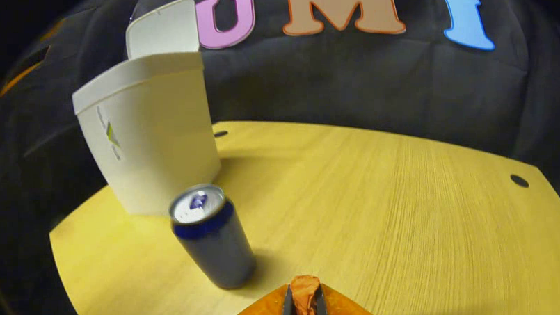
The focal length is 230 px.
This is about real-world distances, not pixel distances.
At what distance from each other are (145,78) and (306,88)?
563 millimetres

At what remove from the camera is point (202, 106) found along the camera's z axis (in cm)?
39.3

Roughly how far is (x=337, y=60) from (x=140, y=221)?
695mm

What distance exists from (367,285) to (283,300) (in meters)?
0.13

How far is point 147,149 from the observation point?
0.28m

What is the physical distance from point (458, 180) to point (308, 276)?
1.340ft

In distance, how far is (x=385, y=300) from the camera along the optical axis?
16.3 centimetres

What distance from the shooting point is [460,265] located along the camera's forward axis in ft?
0.59

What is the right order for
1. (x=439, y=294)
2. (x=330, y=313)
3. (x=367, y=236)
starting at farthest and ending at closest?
(x=367, y=236) > (x=439, y=294) > (x=330, y=313)

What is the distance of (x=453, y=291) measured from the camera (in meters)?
0.15

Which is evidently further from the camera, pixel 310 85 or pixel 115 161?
pixel 310 85

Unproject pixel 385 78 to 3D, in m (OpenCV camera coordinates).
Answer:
(0.299, -0.293, 0.609)

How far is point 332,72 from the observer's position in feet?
2.20

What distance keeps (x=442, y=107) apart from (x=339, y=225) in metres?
0.58

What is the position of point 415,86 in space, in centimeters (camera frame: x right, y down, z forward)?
(38.5, -27.2, 57.6)

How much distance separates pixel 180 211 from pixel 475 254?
343 mm

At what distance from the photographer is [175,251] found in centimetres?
26.7

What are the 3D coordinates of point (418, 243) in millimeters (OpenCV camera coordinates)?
(173, 110, 228)

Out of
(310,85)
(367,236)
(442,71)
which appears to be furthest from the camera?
(310,85)

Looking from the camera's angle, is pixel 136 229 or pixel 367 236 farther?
pixel 136 229

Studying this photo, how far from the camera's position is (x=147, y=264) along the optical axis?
0.25 metres

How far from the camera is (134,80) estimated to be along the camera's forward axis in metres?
0.24

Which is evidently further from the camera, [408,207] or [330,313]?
[408,207]
